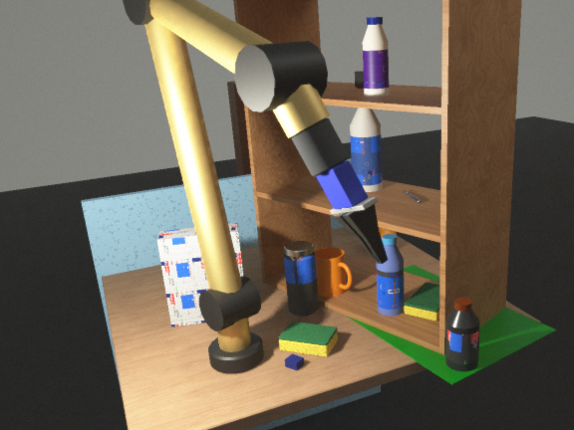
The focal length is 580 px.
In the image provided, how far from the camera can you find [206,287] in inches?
48.67

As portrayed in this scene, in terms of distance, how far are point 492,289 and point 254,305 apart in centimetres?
48.2

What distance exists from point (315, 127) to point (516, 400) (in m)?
1.57

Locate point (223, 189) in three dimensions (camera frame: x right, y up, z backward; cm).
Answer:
(-17.2, 6.9, -160.5)

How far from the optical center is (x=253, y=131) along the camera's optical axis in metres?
1.31

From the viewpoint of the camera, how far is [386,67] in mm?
1074

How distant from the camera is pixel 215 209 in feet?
3.34

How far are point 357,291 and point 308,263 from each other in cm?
17.0

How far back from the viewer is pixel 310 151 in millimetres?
698

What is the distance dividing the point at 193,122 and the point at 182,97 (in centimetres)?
4.5

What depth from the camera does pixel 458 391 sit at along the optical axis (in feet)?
6.41

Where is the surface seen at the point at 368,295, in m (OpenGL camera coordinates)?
(0.182, -0.181, -1.285)

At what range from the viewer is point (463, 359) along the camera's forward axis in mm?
985

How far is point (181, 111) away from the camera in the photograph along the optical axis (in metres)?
0.99

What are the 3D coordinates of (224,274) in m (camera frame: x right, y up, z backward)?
(-0.109, -0.105, -1.034)

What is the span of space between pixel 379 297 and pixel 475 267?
0.715ft

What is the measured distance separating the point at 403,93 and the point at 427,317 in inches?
17.85

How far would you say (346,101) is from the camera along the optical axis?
1064mm
